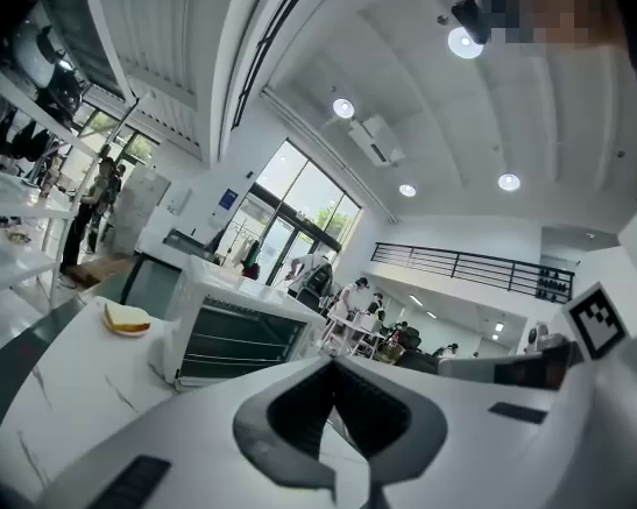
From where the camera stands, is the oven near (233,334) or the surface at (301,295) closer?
the oven near (233,334)
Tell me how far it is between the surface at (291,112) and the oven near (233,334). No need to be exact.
18 feet
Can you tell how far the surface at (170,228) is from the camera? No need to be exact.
11 feet
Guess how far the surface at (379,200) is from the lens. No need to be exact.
19 feet
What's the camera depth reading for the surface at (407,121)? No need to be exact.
11 feet
